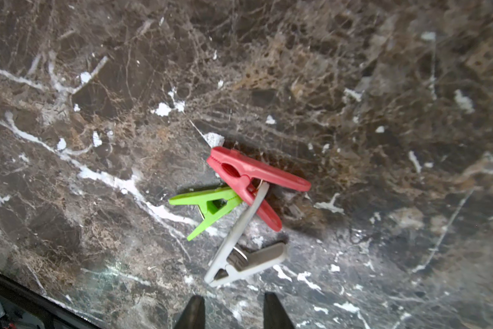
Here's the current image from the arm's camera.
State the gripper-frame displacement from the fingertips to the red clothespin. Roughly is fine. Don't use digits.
zero centimetres to the right, then four centimetres up, then four centimetres forward
